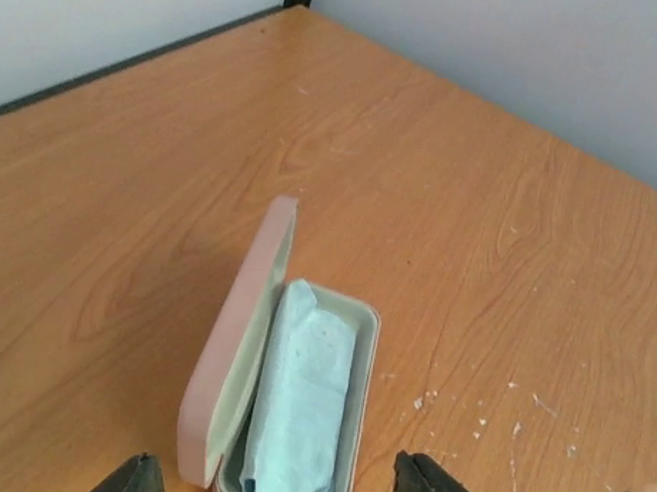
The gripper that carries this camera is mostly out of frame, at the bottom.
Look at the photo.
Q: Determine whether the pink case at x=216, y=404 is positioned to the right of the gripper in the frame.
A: no
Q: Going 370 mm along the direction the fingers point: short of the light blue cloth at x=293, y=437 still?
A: no
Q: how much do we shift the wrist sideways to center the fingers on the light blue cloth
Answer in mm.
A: right 9 mm
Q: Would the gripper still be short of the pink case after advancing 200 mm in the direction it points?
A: no
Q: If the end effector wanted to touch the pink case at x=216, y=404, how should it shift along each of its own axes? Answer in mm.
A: left 25 mm / down 66 mm / forward 112 mm
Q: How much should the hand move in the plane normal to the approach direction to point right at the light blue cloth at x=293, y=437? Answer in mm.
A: right 9 mm / down 133 mm
